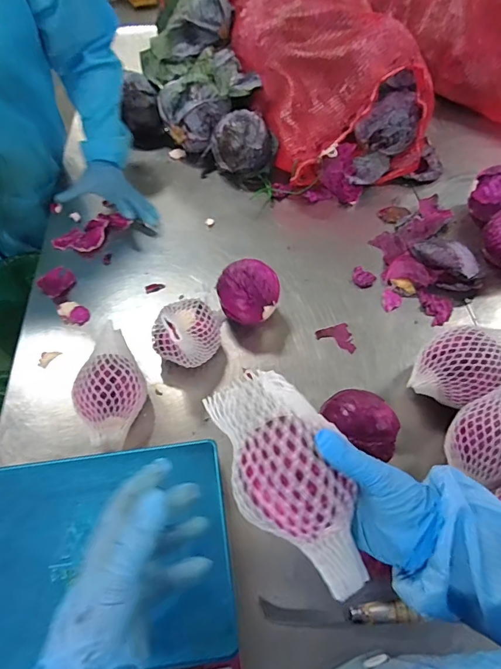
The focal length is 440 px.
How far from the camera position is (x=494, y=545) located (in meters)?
0.332

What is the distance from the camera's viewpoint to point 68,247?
0.866 m

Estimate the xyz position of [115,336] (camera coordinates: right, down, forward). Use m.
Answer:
(-0.203, 0.003, 0.669)

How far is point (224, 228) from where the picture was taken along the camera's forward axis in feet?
2.981

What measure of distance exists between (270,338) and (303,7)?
0.753 metres

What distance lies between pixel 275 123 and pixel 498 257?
0.538 m

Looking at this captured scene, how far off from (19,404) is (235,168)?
25.16 inches

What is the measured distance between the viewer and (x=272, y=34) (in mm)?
985

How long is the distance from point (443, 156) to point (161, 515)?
1.080m

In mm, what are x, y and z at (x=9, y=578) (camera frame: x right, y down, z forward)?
(-253, 256, 467)

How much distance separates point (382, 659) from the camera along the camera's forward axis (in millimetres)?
354

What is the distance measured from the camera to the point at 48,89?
0.817 metres

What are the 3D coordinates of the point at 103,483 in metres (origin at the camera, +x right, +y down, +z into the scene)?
(-0.171, 0.172, 0.514)

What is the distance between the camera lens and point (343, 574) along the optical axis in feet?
1.166

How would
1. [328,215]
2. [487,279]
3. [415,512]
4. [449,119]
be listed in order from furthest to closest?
1. [449,119]
2. [328,215]
3. [487,279]
4. [415,512]

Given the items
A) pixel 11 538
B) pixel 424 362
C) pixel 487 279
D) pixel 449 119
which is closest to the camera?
pixel 11 538

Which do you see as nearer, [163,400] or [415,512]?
[415,512]

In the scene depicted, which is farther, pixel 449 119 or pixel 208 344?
pixel 449 119

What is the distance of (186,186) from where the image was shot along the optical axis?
999 mm

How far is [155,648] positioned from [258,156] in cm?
87.0

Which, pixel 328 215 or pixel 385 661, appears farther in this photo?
pixel 328 215

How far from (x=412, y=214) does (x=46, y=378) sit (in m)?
0.771

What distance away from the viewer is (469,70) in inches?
44.41
